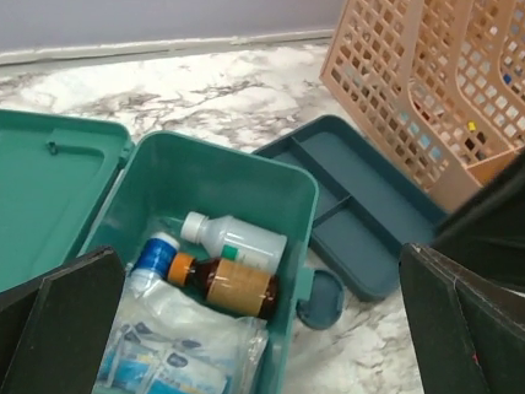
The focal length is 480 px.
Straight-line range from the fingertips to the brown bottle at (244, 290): 289 mm.
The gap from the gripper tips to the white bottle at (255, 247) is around 309 mm.
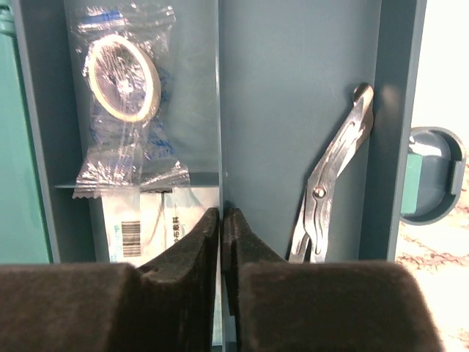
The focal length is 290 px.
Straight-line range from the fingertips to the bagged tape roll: 86 mm.
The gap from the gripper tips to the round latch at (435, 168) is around 110 mm.
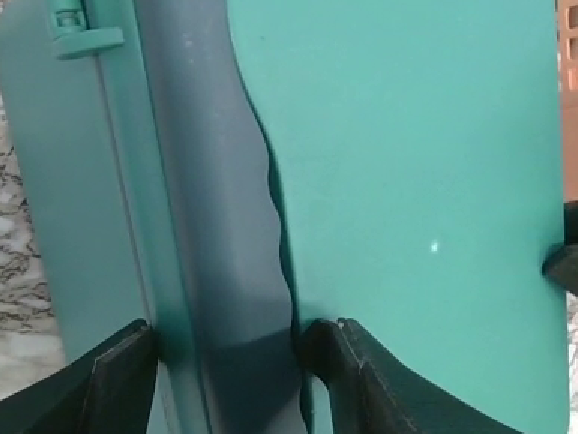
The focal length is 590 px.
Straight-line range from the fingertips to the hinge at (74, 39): 77 mm.
